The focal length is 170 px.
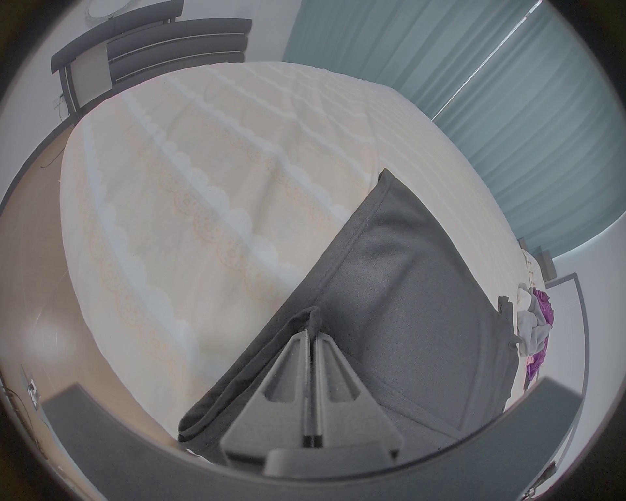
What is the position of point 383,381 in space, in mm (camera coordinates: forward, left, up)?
(106, -55, -102)

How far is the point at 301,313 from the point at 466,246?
0.316 m

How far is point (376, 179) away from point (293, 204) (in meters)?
0.120

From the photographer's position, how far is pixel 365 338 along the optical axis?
0.379 feet

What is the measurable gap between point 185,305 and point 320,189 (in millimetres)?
143

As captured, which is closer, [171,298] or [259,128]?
[171,298]

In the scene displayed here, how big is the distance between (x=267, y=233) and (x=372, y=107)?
450mm

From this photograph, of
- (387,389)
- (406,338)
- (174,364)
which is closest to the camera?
(174,364)

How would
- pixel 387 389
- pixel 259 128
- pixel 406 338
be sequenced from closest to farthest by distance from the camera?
pixel 387 389
pixel 406 338
pixel 259 128

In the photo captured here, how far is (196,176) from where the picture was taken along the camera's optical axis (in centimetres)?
11.6

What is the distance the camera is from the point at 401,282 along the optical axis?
14.6cm

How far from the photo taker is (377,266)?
141 millimetres

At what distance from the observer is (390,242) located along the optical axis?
6.13 inches

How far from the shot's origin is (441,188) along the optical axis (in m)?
0.284

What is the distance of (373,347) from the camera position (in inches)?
4.53

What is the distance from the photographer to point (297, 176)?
0.498ft

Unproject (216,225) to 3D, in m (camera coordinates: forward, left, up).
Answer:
(0.110, 0.067, 0.018)

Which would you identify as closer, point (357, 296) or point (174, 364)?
point (174, 364)

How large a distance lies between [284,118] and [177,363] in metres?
0.270

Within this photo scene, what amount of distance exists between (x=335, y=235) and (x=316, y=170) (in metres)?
0.074

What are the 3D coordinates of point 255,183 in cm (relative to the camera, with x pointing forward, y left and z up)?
(13.2, 4.7, 5.6)

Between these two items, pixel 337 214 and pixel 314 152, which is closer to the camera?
pixel 337 214

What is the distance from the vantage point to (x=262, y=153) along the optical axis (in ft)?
0.485
